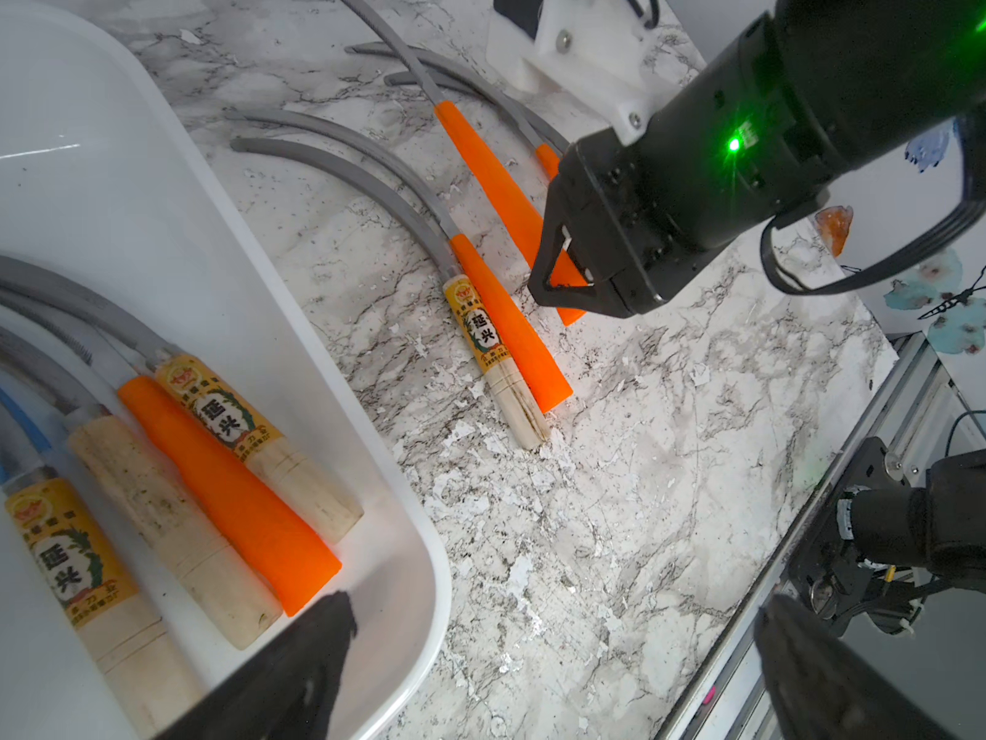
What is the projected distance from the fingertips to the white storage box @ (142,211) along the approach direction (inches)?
7.9 inches
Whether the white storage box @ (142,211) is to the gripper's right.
nope
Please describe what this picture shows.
A black robotic arm with a green light is over a marble-patterned table that holds several tools with wooden or orange handles, and more of these tools lie in a white container.
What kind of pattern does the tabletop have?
Grey marble-like veins on white
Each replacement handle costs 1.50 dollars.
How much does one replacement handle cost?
One replacement handle costs 1.50 dollars.
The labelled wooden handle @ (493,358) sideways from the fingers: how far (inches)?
1.4 inches left
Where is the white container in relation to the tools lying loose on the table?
The white container is to the left of the tools lying loose on the table.
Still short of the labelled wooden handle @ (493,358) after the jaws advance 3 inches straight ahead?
yep
